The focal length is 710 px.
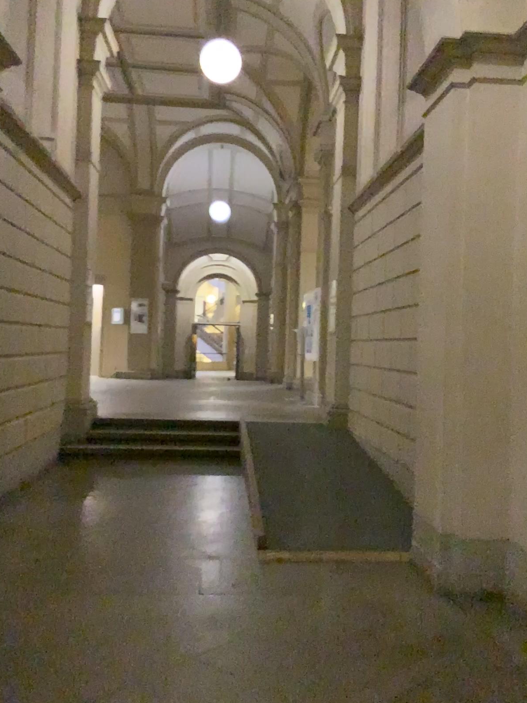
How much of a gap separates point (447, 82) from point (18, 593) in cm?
369

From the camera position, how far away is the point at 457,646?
3.21 metres

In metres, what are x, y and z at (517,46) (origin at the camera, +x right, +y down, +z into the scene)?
(1.36, -1.63, 3.68)

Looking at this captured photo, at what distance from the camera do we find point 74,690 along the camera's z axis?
2754mm

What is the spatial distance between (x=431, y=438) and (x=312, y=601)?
1.13 metres

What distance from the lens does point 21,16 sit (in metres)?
4.53

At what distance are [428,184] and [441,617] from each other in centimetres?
242

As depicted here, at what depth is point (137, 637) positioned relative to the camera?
3.21m

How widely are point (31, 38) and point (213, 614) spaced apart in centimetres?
387

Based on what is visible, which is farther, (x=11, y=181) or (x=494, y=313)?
(x=11, y=181)

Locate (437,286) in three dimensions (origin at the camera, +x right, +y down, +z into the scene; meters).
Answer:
(1.02, -0.38, 4.09)

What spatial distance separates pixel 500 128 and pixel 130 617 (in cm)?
316

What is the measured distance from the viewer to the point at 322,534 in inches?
190

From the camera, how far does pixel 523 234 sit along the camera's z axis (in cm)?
360

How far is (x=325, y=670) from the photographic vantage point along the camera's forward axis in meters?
2.95

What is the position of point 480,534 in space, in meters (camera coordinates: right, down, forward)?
(1.19, 1.00, 3.87)

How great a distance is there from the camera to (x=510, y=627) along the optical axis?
3.45m

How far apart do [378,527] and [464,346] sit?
1.68m

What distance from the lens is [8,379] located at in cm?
496
